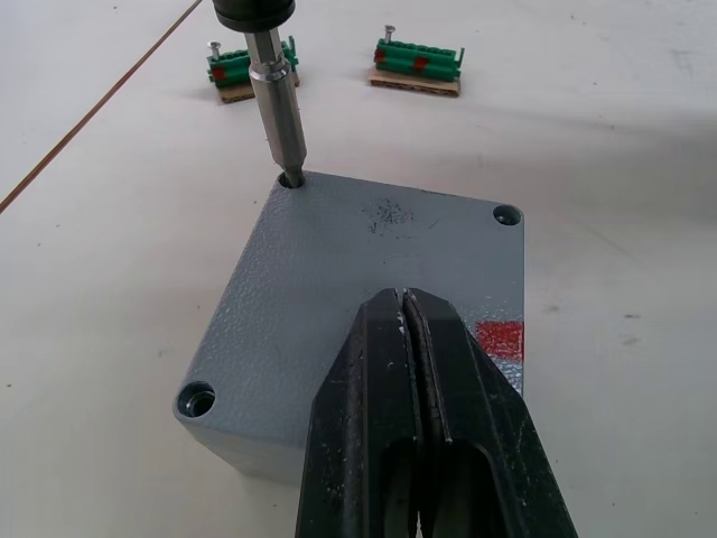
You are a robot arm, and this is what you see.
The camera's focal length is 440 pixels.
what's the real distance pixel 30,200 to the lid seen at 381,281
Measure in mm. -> About 174 millimeters
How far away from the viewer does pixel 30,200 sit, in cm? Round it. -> About 19 centimeters
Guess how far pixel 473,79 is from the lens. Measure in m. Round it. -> About 0.26 meters
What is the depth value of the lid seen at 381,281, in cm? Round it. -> About 11 centimeters
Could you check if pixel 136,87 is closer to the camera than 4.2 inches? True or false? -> False
